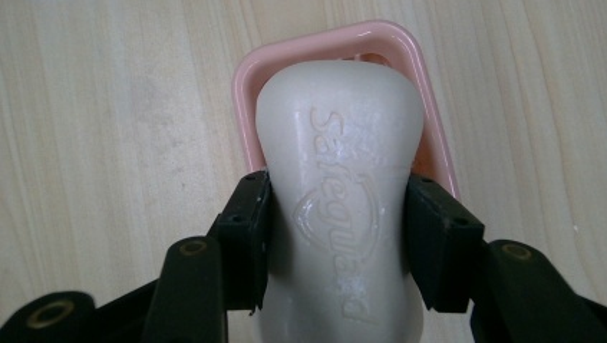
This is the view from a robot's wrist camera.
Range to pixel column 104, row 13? Roughly 6.8 inches
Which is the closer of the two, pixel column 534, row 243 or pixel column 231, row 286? Pixel column 231, row 286
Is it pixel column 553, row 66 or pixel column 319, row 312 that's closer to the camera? Pixel column 319, row 312
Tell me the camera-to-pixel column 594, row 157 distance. Roughly 6.4 inches
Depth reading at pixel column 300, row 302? Roughly 3.1 inches
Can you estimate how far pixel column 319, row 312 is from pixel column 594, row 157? Roughly 6.9 inches
